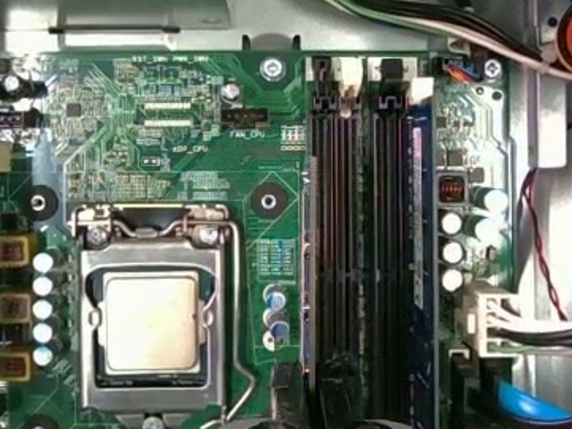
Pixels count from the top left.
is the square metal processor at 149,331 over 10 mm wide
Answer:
yes
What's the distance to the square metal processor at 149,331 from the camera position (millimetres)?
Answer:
200 mm
